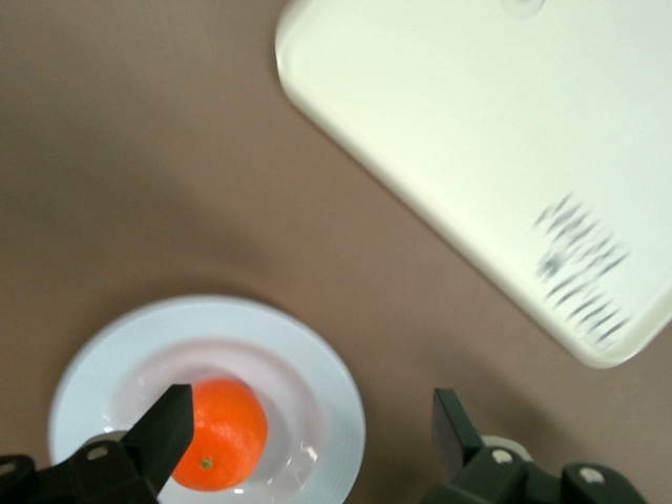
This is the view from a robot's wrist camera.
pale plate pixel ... (315, 357)
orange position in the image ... (214, 436)
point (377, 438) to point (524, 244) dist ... 20 cm
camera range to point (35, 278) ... 28 cm
